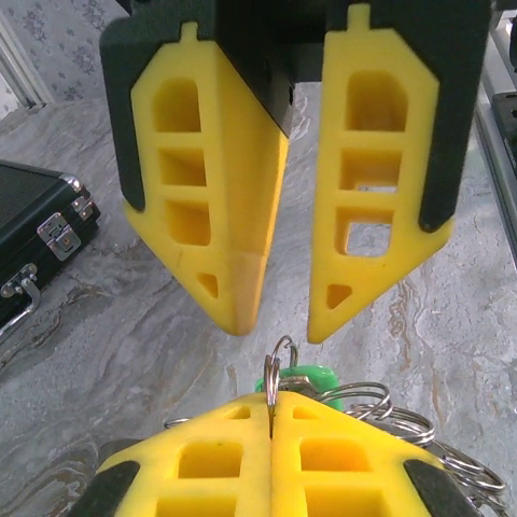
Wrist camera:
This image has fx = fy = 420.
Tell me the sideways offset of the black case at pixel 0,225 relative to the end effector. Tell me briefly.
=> About 0.226 metres left, I think.
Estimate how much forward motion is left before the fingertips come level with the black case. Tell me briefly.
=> 0.261 metres forward.
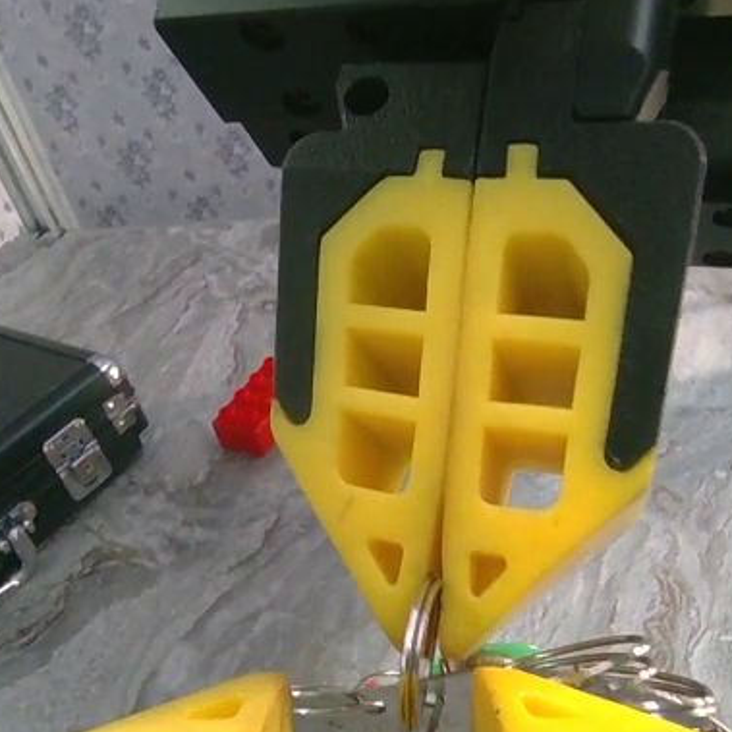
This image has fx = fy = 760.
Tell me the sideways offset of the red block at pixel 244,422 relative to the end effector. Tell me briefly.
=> About 0.074 metres left, I think.
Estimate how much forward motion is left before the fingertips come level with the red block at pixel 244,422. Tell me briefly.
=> 0.318 metres forward.
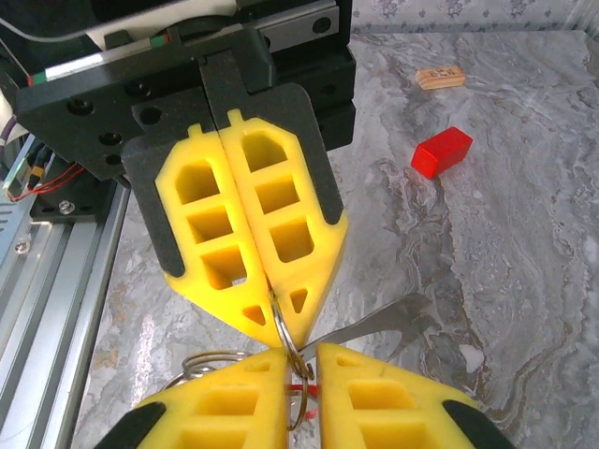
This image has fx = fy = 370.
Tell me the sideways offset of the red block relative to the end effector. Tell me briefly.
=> About 0.154 metres right, I think.
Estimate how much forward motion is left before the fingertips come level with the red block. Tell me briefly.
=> 0.314 metres forward.
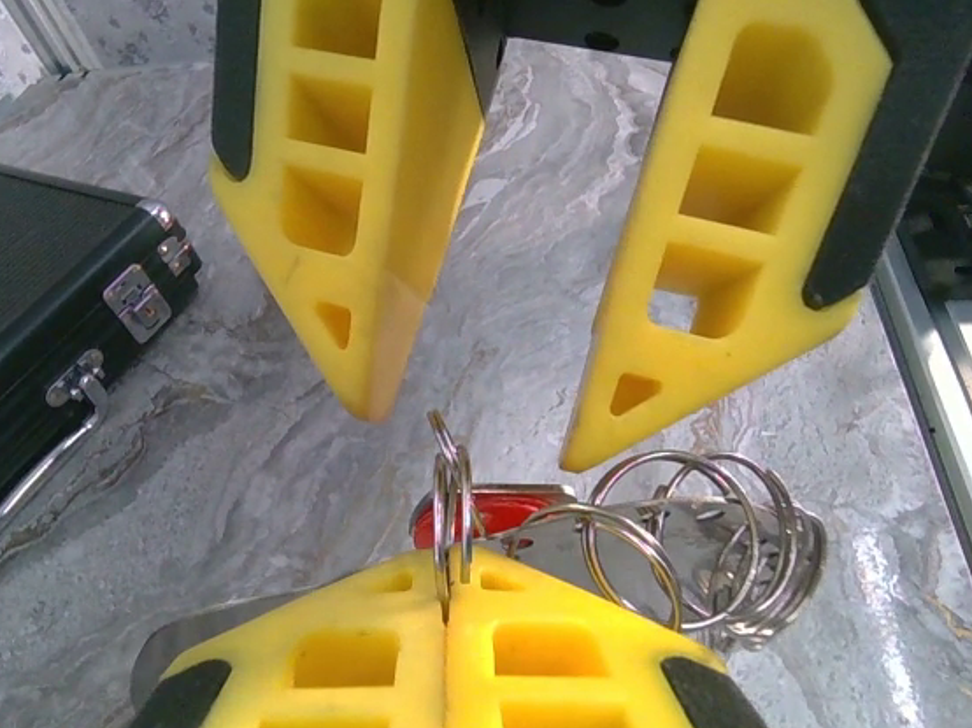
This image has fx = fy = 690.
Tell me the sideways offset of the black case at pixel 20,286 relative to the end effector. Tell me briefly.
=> About 0.218 metres left, I think.
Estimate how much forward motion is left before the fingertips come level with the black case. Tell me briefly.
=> 0.259 metres forward.
